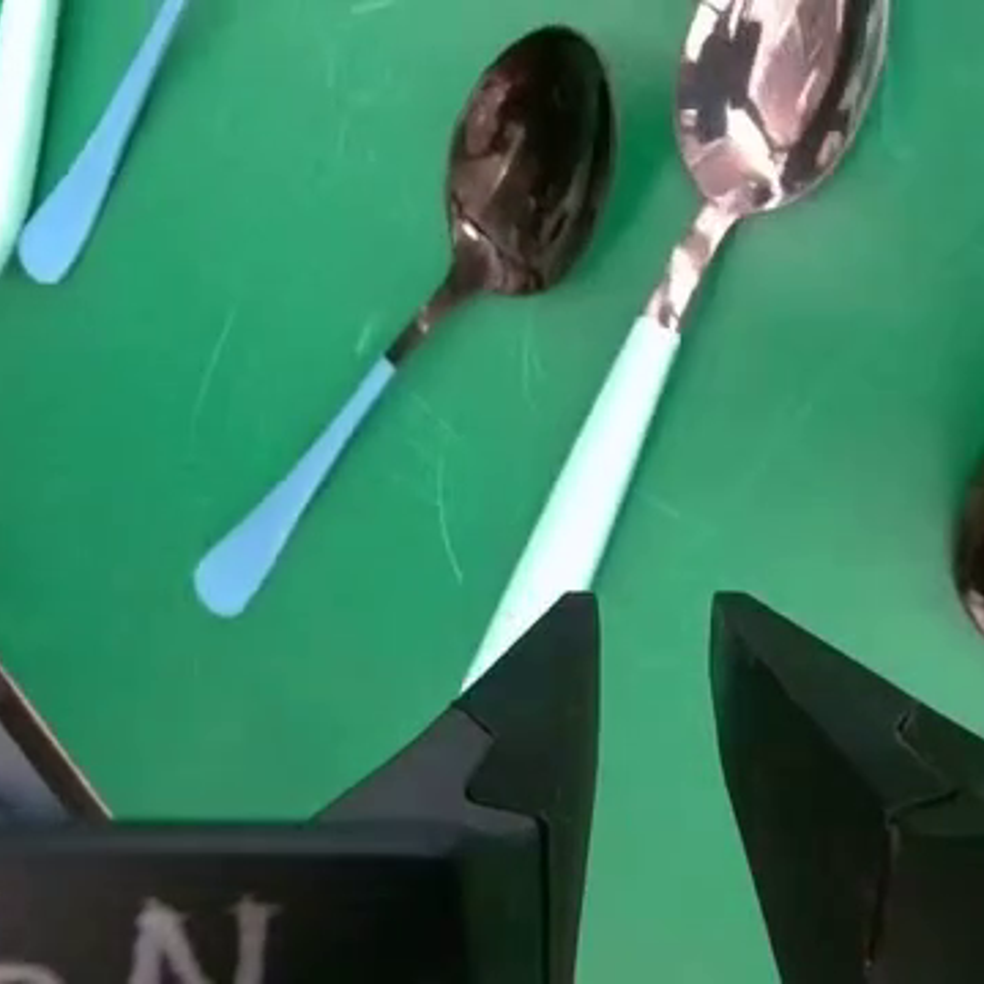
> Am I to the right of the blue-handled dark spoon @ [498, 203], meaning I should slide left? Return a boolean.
True
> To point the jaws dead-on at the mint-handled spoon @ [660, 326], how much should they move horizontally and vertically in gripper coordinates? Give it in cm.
Move the gripper 0.5 cm to the right and 2.1 cm up.
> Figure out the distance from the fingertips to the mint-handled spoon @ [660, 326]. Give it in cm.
I estimate 9.9 cm.
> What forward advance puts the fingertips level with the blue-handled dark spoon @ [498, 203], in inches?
Roughly 4.2 in ahead of the tips.
